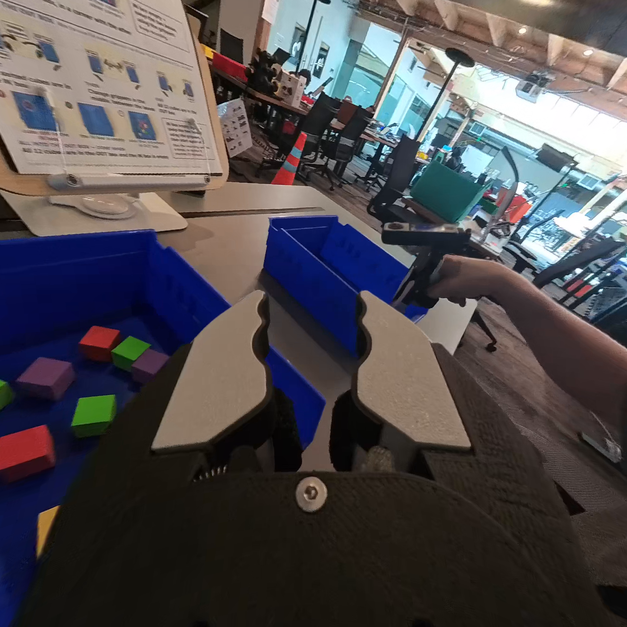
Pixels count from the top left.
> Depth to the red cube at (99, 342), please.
26.7 cm.
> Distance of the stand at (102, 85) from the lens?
32.8 cm.
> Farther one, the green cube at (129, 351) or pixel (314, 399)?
The green cube at (129, 351).
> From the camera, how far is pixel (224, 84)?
261.4 cm.
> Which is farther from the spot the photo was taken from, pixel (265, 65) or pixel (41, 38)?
Pixel (265, 65).
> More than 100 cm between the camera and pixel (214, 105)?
No.
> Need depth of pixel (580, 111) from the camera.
456.9 cm.
